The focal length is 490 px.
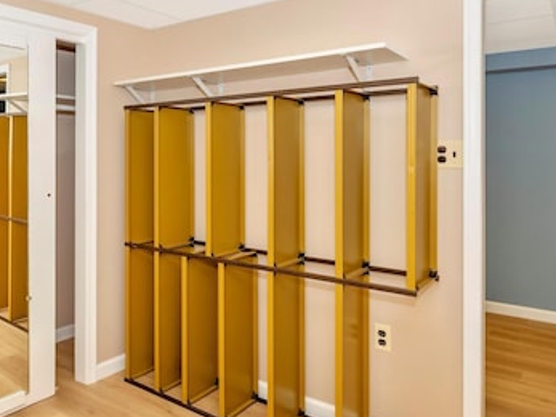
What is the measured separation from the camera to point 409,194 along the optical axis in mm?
2329

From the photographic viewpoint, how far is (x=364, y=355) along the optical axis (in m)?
2.73

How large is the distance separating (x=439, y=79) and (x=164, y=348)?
2222mm

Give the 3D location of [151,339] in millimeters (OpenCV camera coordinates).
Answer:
(-896, 906, 3383)

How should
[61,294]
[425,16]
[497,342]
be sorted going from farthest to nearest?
[497,342] → [61,294] → [425,16]

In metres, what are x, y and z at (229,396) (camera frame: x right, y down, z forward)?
(-0.30, 1.07, 2.88)

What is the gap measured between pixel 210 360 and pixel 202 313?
0.35 m

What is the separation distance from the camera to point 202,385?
3.11m

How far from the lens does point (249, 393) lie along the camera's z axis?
309 cm

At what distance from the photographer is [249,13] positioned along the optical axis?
3.02m

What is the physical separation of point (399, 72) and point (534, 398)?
2275 millimetres

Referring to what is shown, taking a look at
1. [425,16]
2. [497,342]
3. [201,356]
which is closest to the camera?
[425,16]

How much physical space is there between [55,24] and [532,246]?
15.0 feet

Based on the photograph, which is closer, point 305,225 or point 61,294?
point 305,225

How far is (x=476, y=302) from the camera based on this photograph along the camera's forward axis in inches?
98.0

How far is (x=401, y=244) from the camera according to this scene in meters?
2.67

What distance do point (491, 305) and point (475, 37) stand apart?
3549 millimetres

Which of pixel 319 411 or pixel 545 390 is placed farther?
pixel 545 390

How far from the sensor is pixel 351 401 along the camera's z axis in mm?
2606

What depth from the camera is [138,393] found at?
10.1 feet

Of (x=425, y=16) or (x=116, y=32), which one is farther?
(x=116, y=32)

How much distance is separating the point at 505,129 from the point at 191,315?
144 inches

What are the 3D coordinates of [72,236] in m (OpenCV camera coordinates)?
(-1.68, 0.23, 3.79)
